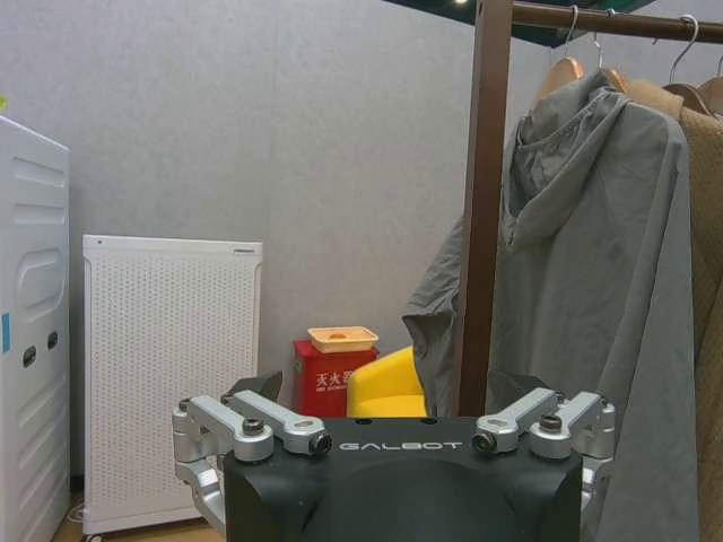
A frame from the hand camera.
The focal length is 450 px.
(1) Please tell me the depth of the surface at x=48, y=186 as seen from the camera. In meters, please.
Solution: Roughly 1.292 meters.
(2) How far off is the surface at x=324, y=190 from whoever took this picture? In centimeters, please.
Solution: Roughly 205.7 centimeters.
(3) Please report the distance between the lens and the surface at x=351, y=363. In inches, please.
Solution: Roughly 66.6 inches.
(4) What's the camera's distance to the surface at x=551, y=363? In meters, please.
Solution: Roughly 0.513 meters.
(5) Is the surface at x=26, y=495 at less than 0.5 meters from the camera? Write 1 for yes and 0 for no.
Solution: 0
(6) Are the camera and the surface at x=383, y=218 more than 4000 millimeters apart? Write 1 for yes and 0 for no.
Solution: 0
